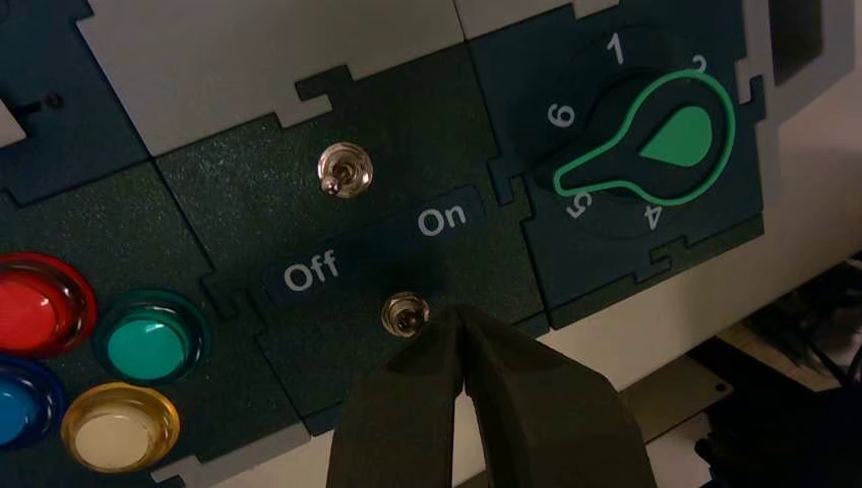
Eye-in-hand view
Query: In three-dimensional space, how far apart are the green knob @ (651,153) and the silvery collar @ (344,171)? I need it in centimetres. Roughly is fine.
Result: Around 10 centimetres
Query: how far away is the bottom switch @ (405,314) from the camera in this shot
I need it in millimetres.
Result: Around 155 millimetres
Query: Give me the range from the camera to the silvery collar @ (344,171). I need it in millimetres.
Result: Around 139 millimetres
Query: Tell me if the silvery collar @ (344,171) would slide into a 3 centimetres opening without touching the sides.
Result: Yes
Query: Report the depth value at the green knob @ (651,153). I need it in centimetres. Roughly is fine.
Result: Around 14 centimetres
